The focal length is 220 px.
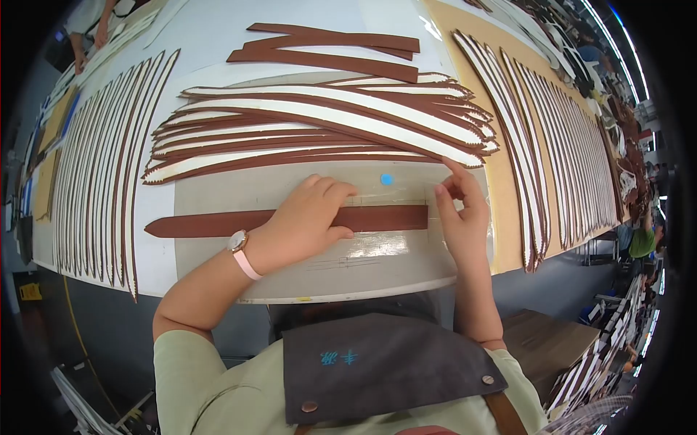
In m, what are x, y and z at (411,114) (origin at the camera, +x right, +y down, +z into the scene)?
(0.100, -0.157, 0.287)

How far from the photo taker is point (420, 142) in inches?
12.01

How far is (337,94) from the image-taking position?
10.94 inches

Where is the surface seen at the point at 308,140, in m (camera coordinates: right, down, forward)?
(-0.047, -0.116, 0.295)

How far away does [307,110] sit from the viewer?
273mm

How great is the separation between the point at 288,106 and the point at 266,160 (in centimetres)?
8.3

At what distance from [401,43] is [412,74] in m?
0.094

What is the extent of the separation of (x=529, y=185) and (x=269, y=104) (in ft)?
1.665

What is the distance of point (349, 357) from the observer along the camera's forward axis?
202 mm

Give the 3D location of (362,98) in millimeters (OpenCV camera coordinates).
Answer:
(28, -175, 281)

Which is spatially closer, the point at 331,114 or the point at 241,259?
the point at 241,259

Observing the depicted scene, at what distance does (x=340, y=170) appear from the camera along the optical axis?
320 mm

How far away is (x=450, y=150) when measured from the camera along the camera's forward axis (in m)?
0.315

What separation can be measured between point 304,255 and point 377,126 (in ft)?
0.652

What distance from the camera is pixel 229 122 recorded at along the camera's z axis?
26.4cm

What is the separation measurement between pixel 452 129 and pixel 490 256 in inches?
9.15

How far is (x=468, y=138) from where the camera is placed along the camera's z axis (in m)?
0.303

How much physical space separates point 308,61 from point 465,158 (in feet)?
1.054

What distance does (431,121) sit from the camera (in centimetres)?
29.2
